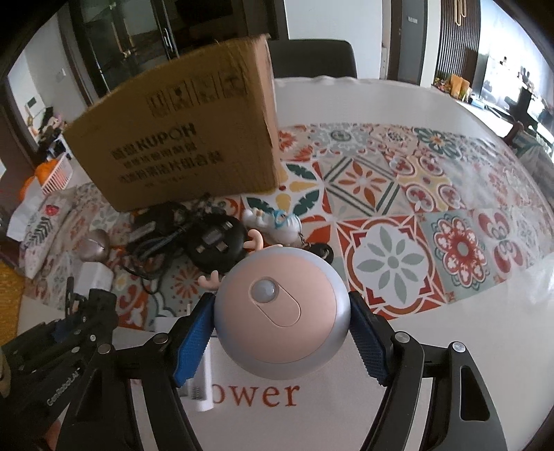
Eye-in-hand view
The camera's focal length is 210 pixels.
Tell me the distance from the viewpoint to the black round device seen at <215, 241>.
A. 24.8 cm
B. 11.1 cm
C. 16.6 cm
C
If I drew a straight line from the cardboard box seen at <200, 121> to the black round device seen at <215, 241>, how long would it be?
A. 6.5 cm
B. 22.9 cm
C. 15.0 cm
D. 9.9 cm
D
